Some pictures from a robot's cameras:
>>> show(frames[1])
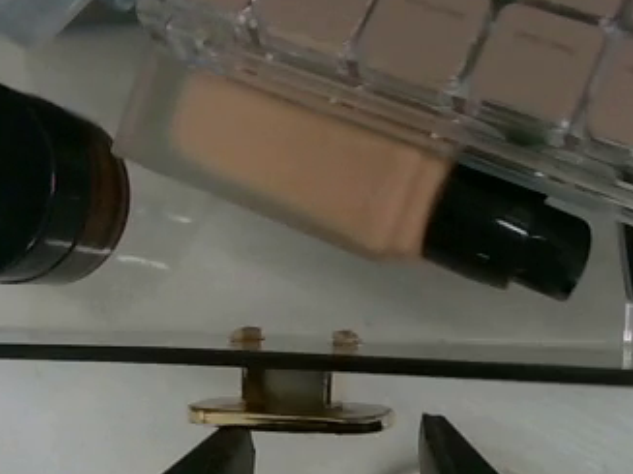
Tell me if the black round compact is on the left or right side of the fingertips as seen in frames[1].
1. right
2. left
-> 2.
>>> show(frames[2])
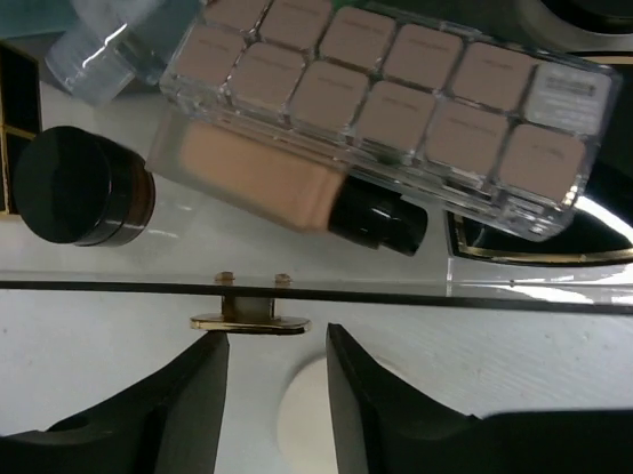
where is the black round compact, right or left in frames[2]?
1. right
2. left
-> 2.
